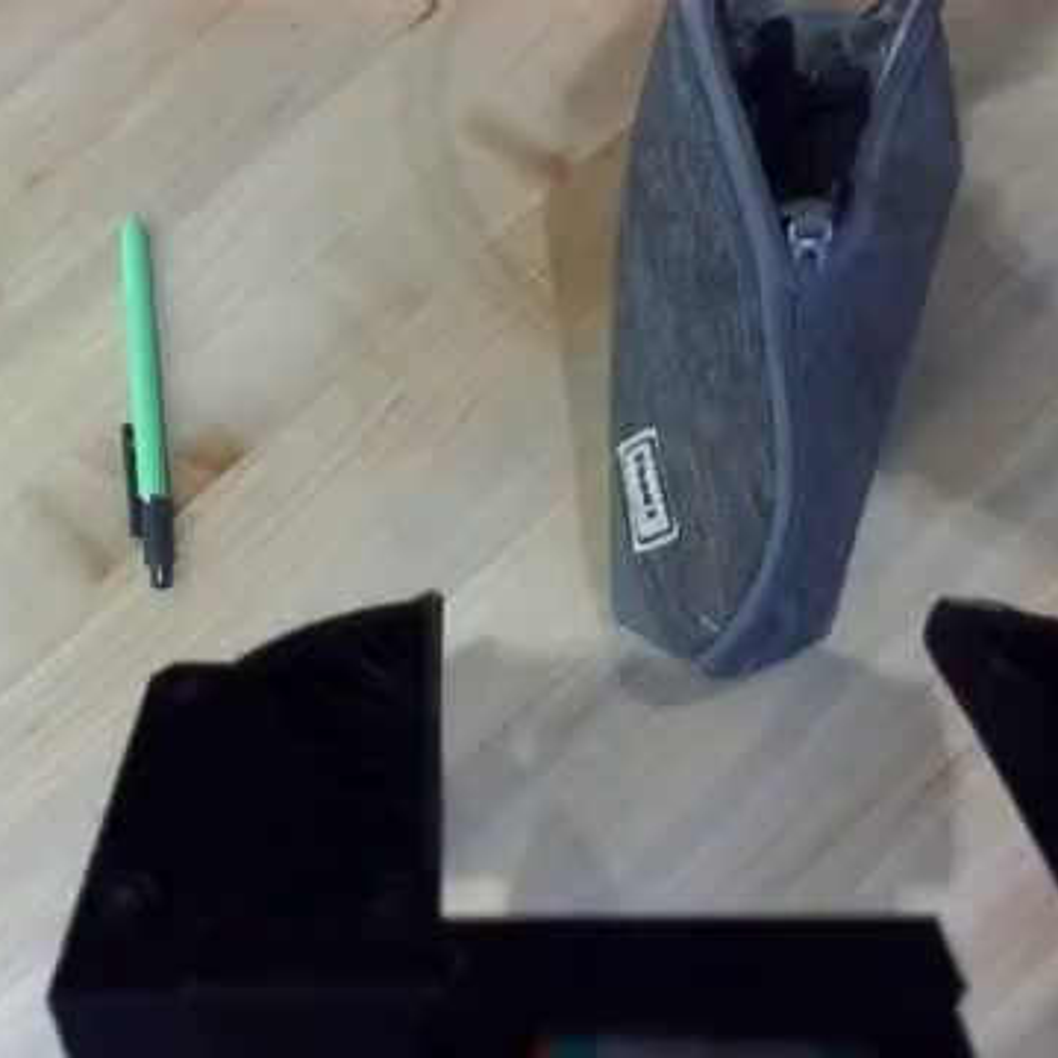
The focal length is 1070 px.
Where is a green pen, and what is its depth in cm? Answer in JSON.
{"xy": [142, 398], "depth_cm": 39.9}
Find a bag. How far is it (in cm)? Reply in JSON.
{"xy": [774, 383], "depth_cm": 29.6}
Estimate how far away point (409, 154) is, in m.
0.418
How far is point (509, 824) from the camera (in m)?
0.368
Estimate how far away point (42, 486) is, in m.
0.403
